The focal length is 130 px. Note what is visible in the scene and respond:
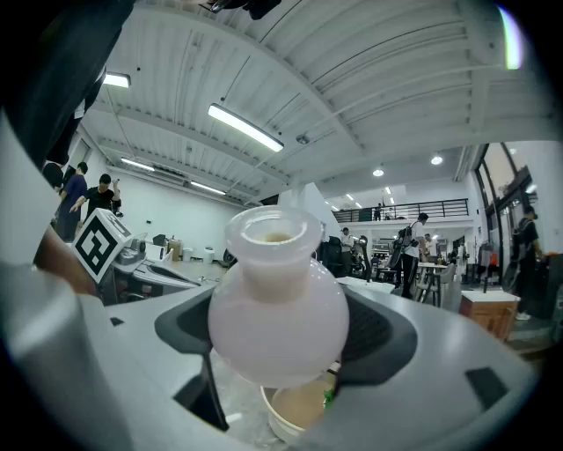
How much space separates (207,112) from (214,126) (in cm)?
32.0

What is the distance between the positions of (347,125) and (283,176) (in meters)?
1.952

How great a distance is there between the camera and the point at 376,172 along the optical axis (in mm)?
5317

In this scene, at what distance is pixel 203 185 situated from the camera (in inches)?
159.42

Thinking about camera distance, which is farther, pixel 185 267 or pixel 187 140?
pixel 185 267

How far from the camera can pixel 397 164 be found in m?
4.648

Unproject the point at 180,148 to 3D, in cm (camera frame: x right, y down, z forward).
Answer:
(-240.1, -176.9, 245.6)

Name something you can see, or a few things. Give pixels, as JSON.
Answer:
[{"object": "container", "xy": [277, 308]}]

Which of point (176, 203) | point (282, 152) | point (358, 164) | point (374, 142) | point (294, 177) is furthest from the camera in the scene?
point (176, 203)

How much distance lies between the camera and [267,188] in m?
3.998

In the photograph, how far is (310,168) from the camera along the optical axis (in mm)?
2756

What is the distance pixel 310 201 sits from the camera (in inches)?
175.47

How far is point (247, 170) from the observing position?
3.334 meters

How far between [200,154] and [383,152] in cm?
377.1

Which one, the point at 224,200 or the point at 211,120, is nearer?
the point at 211,120

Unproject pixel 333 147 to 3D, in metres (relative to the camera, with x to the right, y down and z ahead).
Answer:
(0.906, -1.319, 2.057)

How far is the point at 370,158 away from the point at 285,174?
2022 mm

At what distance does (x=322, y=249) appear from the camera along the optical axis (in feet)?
8.561
